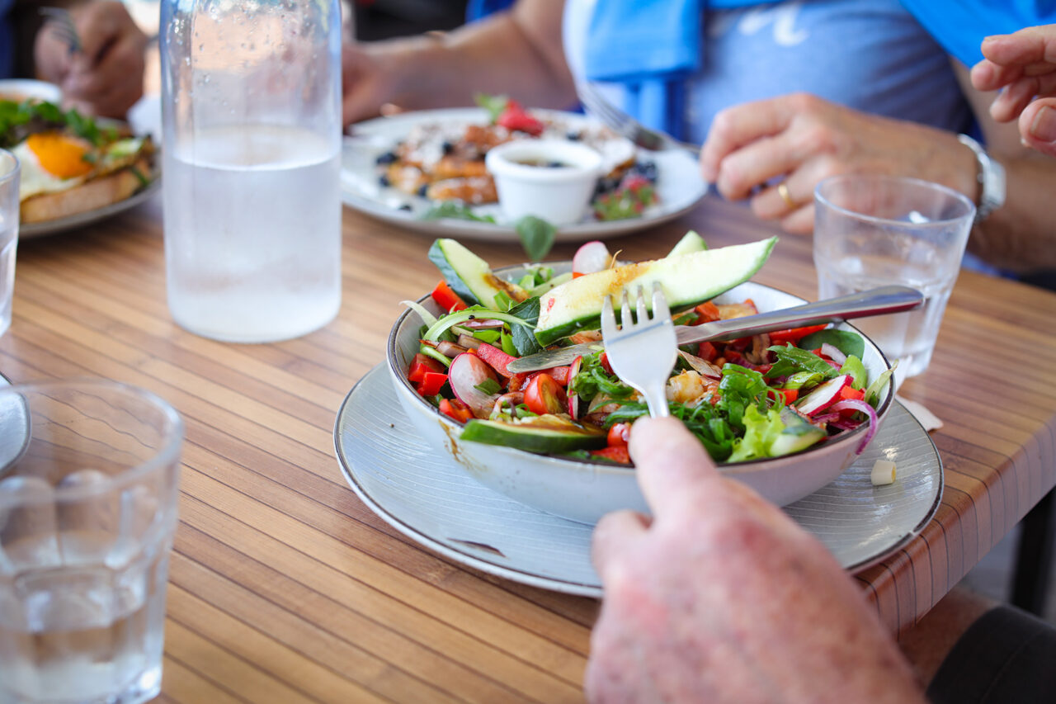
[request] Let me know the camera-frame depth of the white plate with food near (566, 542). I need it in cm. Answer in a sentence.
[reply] From where the picture was taken, the white plate with food near (566, 542) is about 52.3 centimeters away.
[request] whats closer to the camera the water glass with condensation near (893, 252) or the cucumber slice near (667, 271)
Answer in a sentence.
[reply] Between the cucumber slice near (667, 271) and the water glass with condensation near (893, 252), the nearer to the camera turns out to be the cucumber slice.
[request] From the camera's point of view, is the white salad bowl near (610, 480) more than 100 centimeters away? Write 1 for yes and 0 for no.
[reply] 0
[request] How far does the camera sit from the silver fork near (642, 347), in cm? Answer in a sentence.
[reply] The camera is separated from the silver fork near (642, 347) by 52.6 centimeters.
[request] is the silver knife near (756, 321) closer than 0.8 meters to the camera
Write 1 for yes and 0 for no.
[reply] 1
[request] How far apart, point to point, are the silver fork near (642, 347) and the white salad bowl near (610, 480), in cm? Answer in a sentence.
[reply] A string stretched from the silver fork near (642, 347) to the white salad bowl near (610, 480) would measure 6.4 centimeters.
